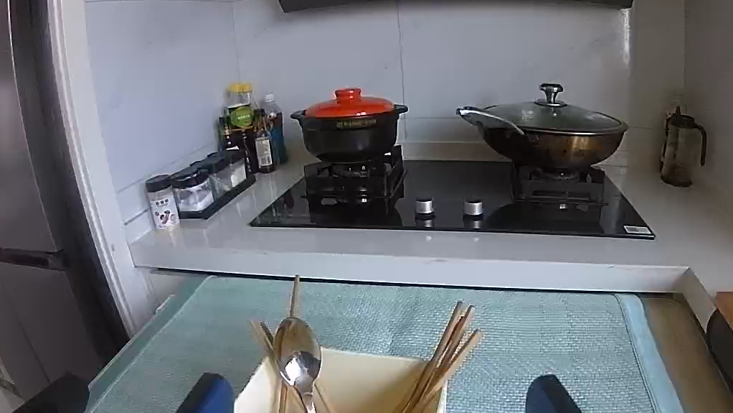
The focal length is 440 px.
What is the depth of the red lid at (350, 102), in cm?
95.1
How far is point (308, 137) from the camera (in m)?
0.93
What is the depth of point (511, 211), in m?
0.81
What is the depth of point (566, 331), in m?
0.57
